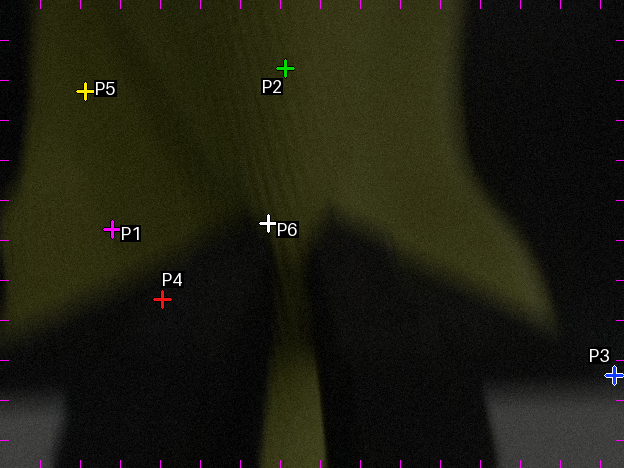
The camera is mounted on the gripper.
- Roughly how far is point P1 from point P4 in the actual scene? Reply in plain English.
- The vector from point P1 to point P4 has a length of 2.8 inches.
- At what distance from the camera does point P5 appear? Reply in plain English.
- Point P5 appears at a camera distance of 6.6 inches.
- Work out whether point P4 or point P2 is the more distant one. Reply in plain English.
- When point P4 and point P2 are compared by camera distance, the farther is point P2.
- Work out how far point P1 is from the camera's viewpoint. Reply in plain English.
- The estimated depth of point P1 from the camera is 6.6 inches.
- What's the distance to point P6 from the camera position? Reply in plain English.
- Seen from the camera, point P6 lies at a depth of 5.7 inches.
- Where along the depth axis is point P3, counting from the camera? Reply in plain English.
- By my estimate, point P3 is 8.8 inches from the camera.
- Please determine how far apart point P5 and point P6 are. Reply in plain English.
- Between point P5 and point P6, the distance is 1.9 inches.
